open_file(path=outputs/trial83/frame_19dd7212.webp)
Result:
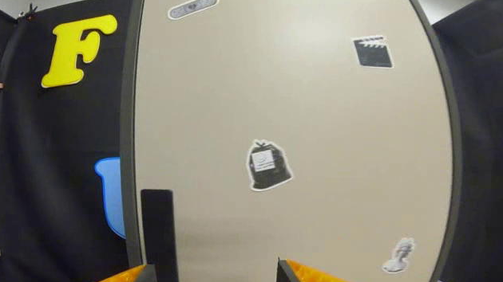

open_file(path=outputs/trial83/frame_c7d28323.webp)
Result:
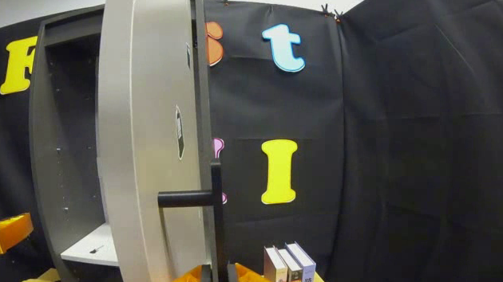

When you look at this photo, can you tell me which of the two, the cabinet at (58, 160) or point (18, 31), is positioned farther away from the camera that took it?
Point (18, 31)
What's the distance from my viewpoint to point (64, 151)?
About 37.5 centimetres
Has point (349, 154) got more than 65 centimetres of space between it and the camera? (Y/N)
Y
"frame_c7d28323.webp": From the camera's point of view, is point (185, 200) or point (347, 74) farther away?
Point (347, 74)
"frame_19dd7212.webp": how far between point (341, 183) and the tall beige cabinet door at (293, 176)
About 4.9 centimetres
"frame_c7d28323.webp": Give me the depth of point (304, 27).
About 99.6 centimetres
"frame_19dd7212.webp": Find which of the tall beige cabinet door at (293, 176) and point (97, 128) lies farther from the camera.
Point (97, 128)
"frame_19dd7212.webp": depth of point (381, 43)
About 24.2 centimetres
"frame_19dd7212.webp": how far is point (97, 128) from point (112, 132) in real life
About 5.1 centimetres
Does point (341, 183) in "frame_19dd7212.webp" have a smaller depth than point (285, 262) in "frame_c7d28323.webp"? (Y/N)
Y
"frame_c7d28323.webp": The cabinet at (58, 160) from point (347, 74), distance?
About 103.0 centimetres
